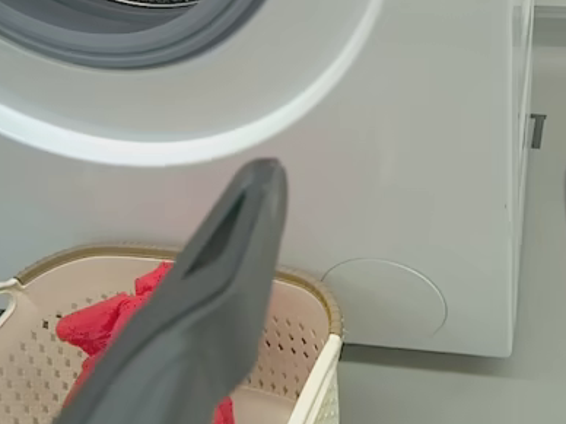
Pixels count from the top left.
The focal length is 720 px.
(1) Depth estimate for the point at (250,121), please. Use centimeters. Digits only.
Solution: 52.2
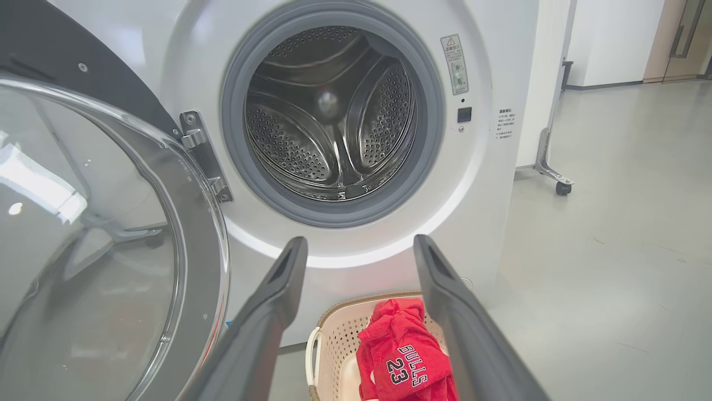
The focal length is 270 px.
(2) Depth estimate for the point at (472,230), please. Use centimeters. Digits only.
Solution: 50.2
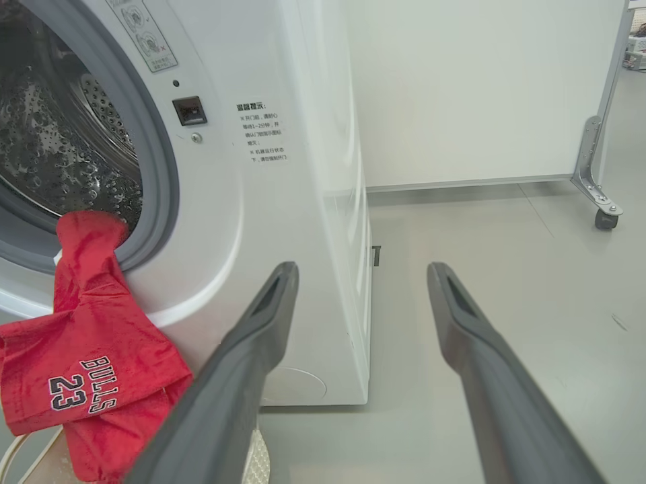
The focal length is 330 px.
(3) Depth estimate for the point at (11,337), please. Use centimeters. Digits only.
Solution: 32.3
